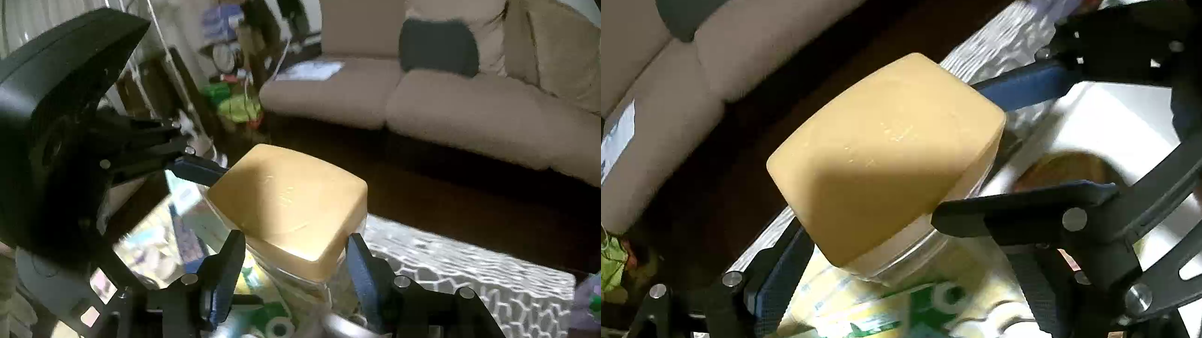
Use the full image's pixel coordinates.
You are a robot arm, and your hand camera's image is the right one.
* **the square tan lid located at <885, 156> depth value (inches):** 4.5
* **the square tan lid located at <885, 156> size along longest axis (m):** 0.094
